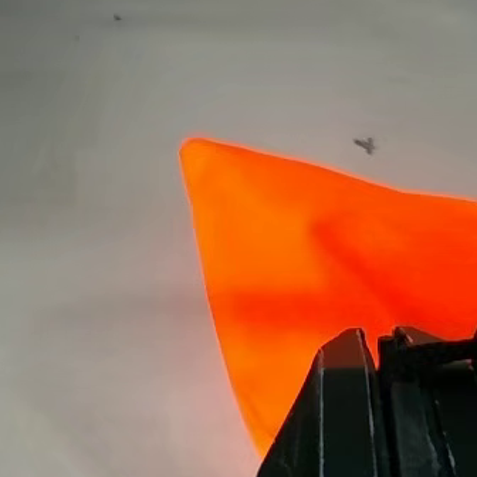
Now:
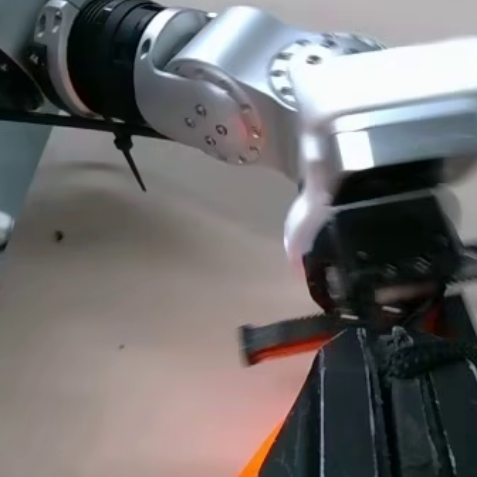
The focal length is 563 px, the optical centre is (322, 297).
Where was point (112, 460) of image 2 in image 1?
[115, 162]
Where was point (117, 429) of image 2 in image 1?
[118, 126]
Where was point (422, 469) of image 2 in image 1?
on the gripper
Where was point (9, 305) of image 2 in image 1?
out of view
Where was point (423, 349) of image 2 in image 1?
on the gripper
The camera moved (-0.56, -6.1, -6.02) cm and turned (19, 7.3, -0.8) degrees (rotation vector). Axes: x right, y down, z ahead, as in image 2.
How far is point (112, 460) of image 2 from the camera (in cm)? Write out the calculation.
In image 1: (115, 162)
Lens distortion: small
Without the rotation = (115, 162) rotated by (-19, -7.3, 0.8) degrees = (36, 346)
Shift in y = 346 − 460 = -114 px
Pixels from centre = 346 − 297 = 49 px
Depth = (focal length × move down − pixels from centre × move ahead) ÷ shift = (563 × (-6.1) − 49 × (-6.02)) ÷ (-114) = (-3434.3 − (-294.98)) ÷ (-114) = -3139.32 ÷ (-114) = 27.5 cm
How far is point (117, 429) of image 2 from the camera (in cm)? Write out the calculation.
In image 1: (118, 126)
Lens distortion: small
Without the rotation = (118, 126) rotated by (-19, -7.3, 0.8) degrees = (45, 311)
Shift in y = 311 − 429 = -118 px
Pixels from centre = 311 − 297 = 14 px
Depth = (focal length × move down − pixels from centre × move ahead) ÷ shift = (563 × (-6.1) − 14 × (-6.02)) ÷ (-118) = (-3434.3 − (-84.28)) ÷ (-118) = -3350.02 ÷ (-118) = 28.4 cm
